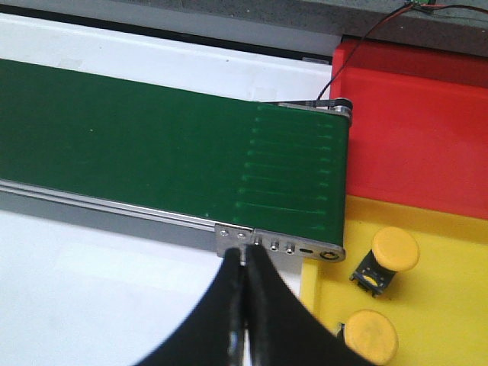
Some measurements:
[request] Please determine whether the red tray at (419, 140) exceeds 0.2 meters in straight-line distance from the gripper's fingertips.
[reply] yes
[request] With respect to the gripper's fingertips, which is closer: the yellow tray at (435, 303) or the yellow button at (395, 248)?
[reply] yellow button
